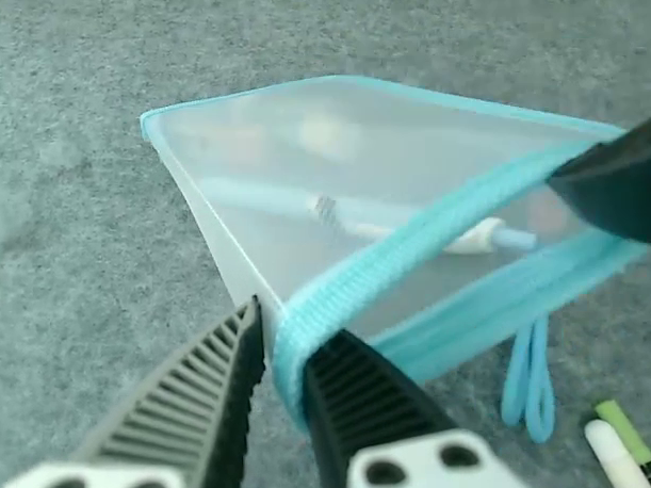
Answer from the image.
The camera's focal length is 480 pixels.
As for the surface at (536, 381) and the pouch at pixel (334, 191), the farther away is the pouch at pixel (334, 191).
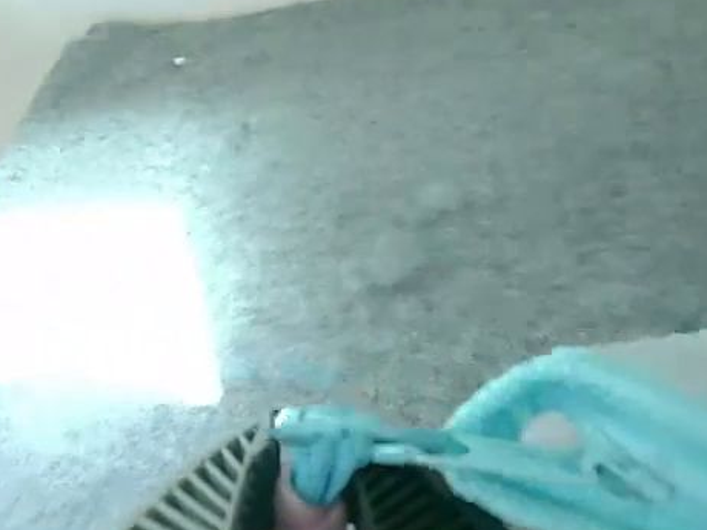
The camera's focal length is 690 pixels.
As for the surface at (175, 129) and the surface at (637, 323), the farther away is the surface at (175, 129).
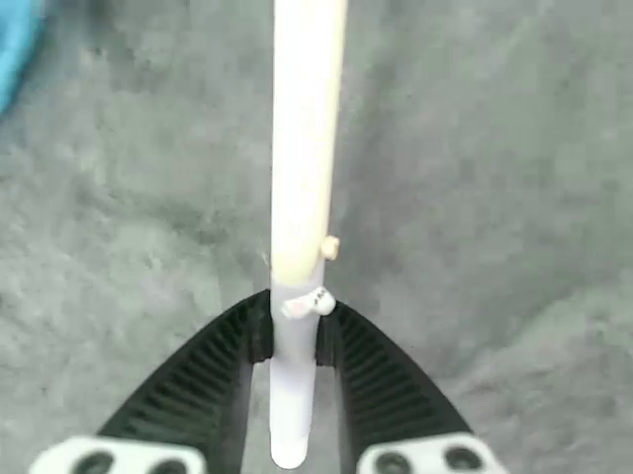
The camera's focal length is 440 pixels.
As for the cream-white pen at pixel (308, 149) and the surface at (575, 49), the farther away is the surface at (575, 49).
